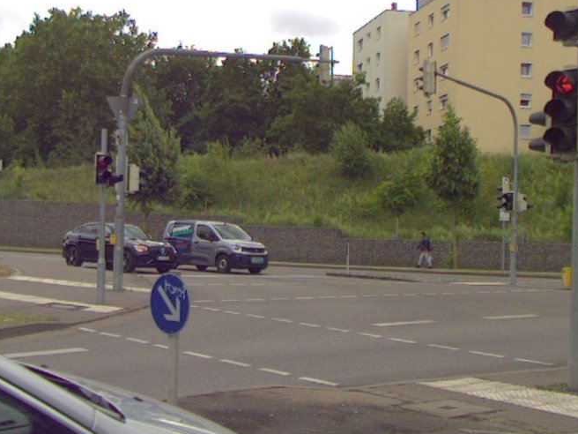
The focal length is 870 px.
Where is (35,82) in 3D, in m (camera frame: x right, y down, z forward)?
(-20.73, -10.56, 68.69)

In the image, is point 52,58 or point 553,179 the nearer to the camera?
point 553,179

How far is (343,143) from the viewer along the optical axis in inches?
2051

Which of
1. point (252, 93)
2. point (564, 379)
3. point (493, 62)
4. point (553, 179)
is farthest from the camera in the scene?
point (493, 62)

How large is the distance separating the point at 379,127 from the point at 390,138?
1.58 metres

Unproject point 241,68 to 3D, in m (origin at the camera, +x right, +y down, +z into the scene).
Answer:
(-4.55, -12.71, 78.25)

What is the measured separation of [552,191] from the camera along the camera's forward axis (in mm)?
46663

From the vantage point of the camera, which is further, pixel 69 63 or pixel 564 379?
pixel 69 63

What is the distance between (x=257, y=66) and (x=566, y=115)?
70.8m

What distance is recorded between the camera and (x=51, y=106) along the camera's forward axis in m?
70.8

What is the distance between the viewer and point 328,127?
64.6 meters

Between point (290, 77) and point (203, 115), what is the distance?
488 inches

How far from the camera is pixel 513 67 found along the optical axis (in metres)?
82.2

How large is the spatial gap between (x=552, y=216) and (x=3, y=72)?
46218 millimetres

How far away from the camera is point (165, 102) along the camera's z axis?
79.3 m

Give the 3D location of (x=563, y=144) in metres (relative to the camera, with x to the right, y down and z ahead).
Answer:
(2.64, -0.68, 9.20)

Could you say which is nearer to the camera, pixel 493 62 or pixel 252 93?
pixel 252 93

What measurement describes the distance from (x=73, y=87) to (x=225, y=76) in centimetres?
1549

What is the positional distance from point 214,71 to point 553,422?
72.7 metres

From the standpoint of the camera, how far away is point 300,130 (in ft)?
215

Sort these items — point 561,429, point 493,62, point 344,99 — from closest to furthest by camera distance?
point 561,429, point 344,99, point 493,62

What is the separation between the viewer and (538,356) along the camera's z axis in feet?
37.5

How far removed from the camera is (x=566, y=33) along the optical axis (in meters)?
9.29
